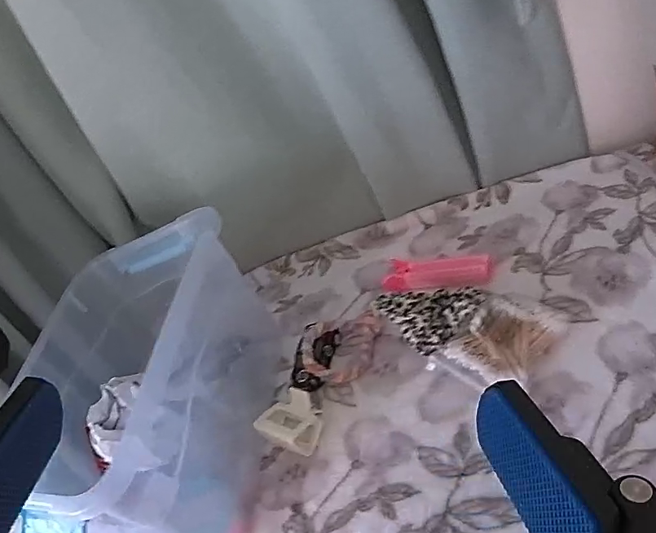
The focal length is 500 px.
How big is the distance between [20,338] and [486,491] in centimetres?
49.6

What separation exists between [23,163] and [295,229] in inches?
12.93

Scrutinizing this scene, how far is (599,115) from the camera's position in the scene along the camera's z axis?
460mm

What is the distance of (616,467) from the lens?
268 mm

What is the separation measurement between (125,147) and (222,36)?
0.15 m

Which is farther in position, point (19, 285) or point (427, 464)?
point (19, 285)

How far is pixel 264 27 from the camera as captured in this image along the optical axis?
401mm

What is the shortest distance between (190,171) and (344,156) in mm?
160

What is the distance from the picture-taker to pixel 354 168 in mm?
511

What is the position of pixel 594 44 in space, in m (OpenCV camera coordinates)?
(0.272, -0.210, 0.409)

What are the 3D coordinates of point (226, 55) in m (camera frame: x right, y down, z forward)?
(-0.089, -0.191, 0.418)

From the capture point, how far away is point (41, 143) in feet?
1.54

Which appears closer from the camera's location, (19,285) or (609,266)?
(609,266)

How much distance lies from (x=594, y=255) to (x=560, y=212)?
74 millimetres

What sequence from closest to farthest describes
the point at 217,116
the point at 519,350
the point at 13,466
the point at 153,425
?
the point at 13,466 < the point at 153,425 < the point at 519,350 < the point at 217,116

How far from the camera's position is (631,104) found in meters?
0.44

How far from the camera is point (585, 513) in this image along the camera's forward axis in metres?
0.07

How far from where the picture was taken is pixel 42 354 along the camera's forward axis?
1.417 feet

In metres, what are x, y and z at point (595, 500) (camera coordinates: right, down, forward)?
(0.049, 0.042, 0.073)

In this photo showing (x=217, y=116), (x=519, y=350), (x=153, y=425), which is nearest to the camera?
(x=153, y=425)

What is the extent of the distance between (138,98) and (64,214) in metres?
0.20

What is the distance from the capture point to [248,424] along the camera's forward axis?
413mm

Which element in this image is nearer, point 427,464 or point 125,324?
point 427,464
